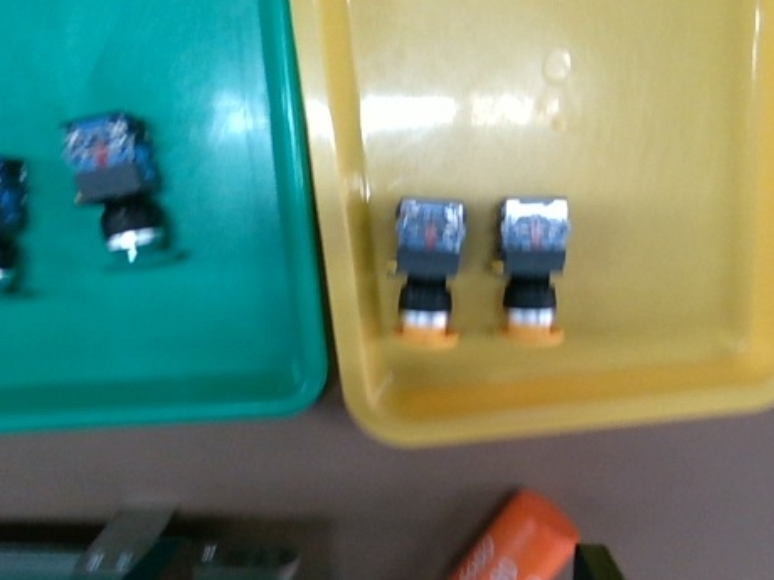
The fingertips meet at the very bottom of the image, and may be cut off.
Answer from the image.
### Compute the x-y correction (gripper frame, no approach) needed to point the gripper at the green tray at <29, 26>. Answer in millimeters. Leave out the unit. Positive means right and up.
-196, 193

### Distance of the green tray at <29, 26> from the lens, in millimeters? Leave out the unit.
335

